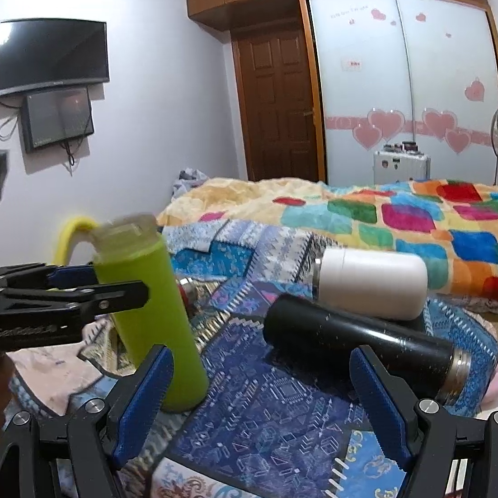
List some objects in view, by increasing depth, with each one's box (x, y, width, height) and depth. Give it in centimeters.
- white bottle: [313, 247, 115, 73], 29.8 cm
- brown wooden door: [234, 24, 84, 157], 220.4 cm

